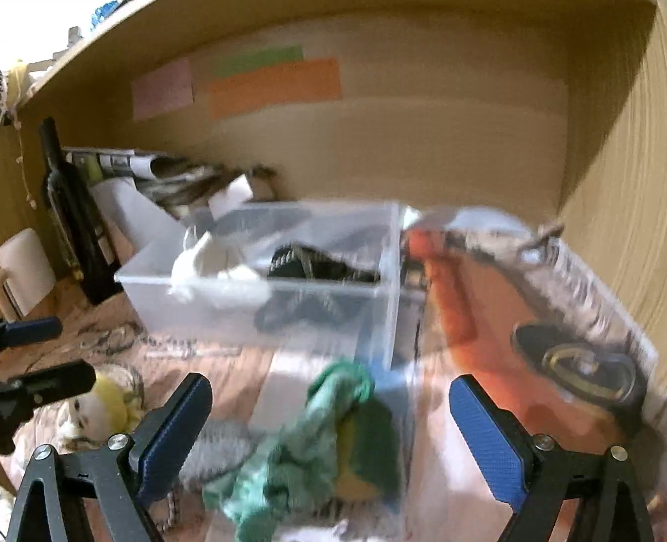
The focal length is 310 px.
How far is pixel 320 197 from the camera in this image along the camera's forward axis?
440 mm

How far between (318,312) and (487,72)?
35.8 centimetres

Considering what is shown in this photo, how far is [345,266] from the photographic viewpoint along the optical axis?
0.27 meters

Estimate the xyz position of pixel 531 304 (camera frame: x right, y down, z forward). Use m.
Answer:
(0.208, 0.031, 0.272)

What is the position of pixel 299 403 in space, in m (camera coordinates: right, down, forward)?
(-0.023, 0.091, 0.197)

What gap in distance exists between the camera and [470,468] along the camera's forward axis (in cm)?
13.6

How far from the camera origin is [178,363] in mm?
236

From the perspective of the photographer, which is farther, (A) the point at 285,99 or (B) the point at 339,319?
(A) the point at 285,99

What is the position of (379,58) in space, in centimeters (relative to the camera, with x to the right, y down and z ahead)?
(5.8, -27.3, 31.9)

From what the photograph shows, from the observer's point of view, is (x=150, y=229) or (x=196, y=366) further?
(x=150, y=229)

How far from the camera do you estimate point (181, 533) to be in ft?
0.35

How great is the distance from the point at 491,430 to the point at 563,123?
41.7cm

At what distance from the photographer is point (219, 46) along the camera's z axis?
34.1cm

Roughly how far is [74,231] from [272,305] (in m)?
0.32

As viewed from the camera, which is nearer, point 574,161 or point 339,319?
point 339,319

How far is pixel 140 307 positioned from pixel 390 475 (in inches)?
10.23

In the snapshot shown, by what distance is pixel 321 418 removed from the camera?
129 millimetres

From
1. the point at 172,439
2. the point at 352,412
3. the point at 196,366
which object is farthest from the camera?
the point at 196,366

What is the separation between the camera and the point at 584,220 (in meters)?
0.27

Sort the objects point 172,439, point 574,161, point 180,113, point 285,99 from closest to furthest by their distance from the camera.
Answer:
point 172,439 → point 574,161 → point 285,99 → point 180,113

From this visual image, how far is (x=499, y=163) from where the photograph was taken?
1.141 ft

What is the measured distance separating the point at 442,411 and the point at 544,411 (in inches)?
3.06

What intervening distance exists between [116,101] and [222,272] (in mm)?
468
